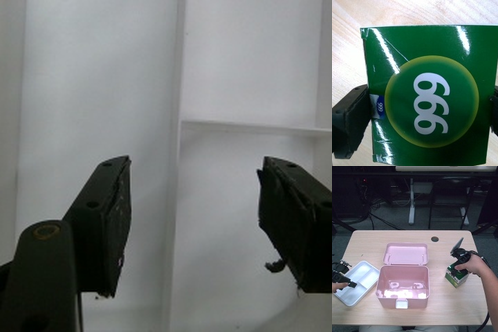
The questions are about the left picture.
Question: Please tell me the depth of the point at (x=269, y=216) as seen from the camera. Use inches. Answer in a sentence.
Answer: The picture puts the point at (x=269, y=216) at a depth of 3.8 in.

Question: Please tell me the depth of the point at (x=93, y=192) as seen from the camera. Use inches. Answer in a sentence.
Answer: The picture puts the point at (x=93, y=192) at a depth of 3.1 in.

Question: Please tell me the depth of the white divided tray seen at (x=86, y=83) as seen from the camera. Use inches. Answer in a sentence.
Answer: The picture puts the white divided tray seen at (x=86, y=83) at a depth of 5.7 in.

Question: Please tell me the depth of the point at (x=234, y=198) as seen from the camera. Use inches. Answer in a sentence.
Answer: The picture puts the point at (x=234, y=198) at a depth of 6.0 in.

